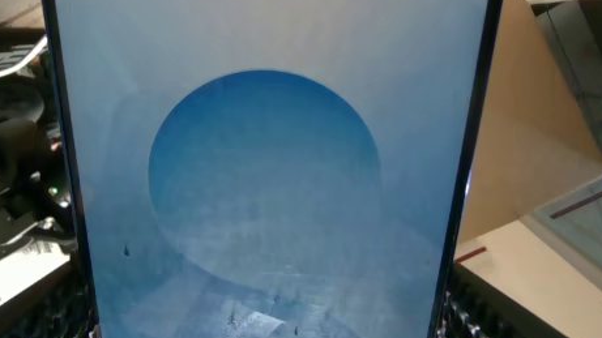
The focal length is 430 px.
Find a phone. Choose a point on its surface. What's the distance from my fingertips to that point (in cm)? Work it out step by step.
Where the fingertips would meet: pixel (261, 283), depth ~ 9.5 cm
Phone: pixel (272, 28), depth ~ 7.2 cm
Forward = object depth - fingertip depth = 7.2 - 9.5 = -2.3 cm
Right of the fingertips ~ 0.2 cm
Down from the fingertips ~ -5.2 cm
Total distance = sqrt(forward**2 + right**2 + down**2) = sqrt((-2.3)**2 + 0.2**2 + (-5.2)**2) = 5.7 cm
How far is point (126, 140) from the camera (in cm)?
7.8
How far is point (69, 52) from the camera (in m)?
0.07
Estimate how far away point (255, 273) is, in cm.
8.7
